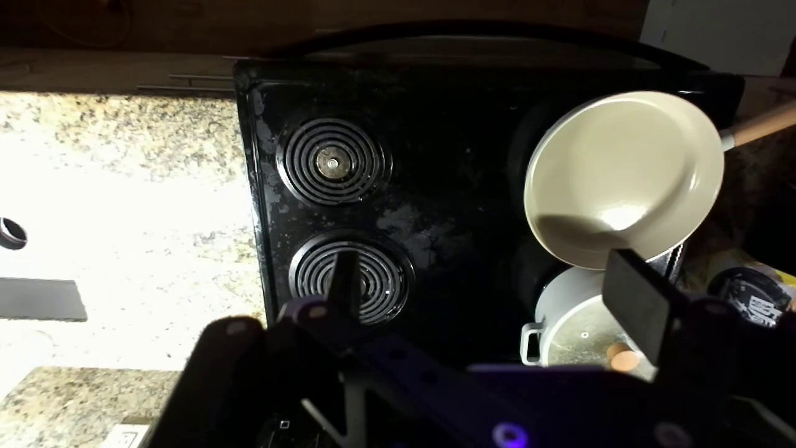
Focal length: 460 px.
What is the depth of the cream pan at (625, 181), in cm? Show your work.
Real size ≈ 24.8 cm
Opposite edges: (647, 91), (677, 245)
Size in pixels = sqrt((677 - 647)^2 + (245 - 91)^2) = 157 px
Depth = focal length * real size / size in pixels = 460 * 24.8 / 157 = 72.7 cm
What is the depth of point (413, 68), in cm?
70.1
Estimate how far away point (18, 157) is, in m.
0.780
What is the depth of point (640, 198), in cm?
75.2
